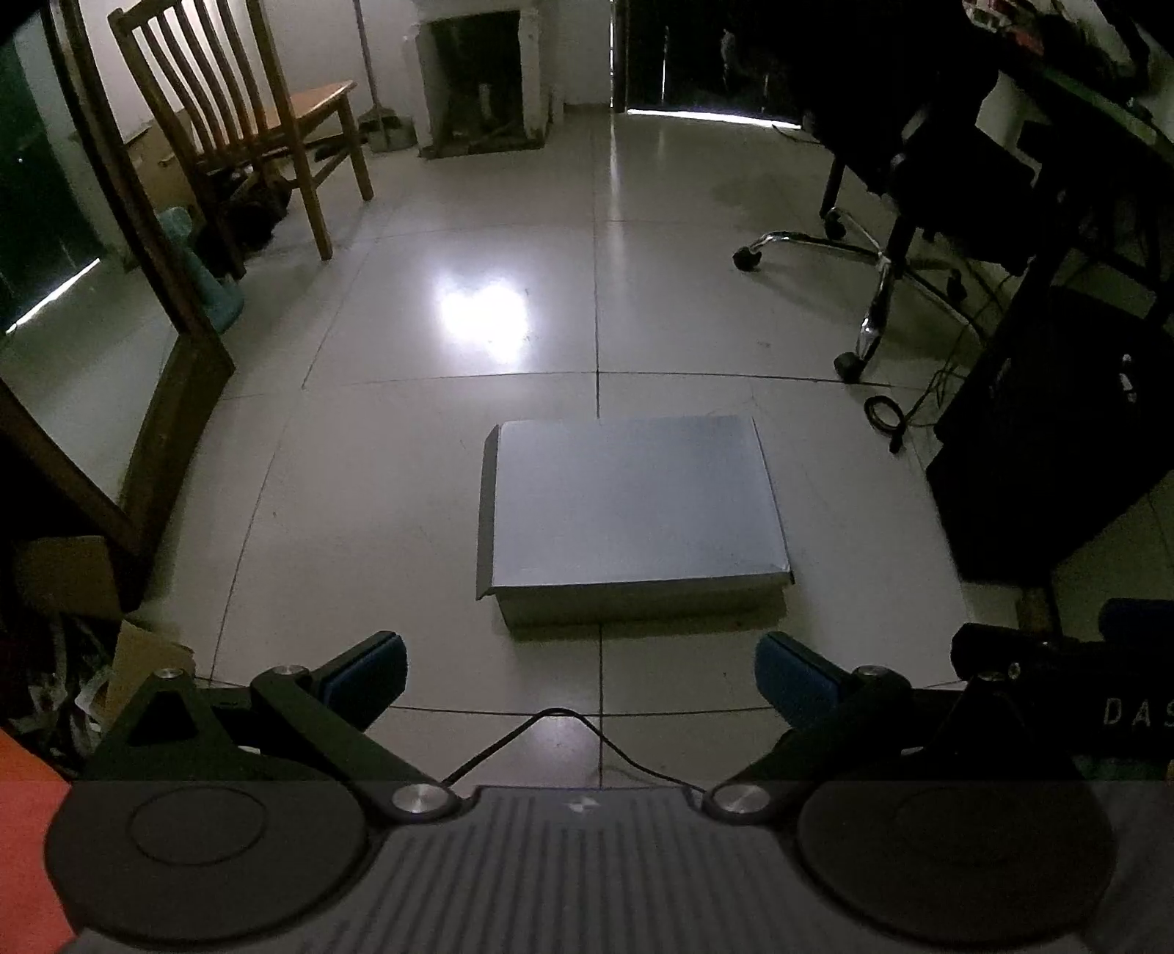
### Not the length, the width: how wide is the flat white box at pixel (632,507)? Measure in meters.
Around 0.27 meters, I'd say.

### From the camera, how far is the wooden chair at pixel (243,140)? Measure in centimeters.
About 87 centimeters from the camera.

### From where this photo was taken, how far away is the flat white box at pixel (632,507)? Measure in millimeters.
I'd estimate 645 millimeters.

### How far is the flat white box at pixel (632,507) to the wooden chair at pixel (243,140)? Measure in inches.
They're about 50 inches apart.

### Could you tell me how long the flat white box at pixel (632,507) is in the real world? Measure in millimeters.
Looks like 375 millimeters.

